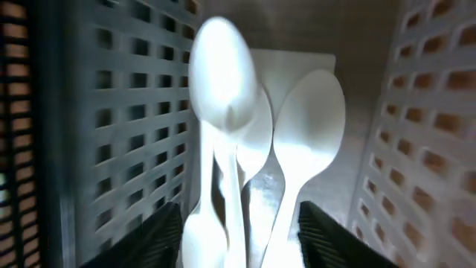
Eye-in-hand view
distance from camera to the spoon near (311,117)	13.5 cm.
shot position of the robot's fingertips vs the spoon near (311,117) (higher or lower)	Lower.
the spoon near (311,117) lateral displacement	4.2 cm right.
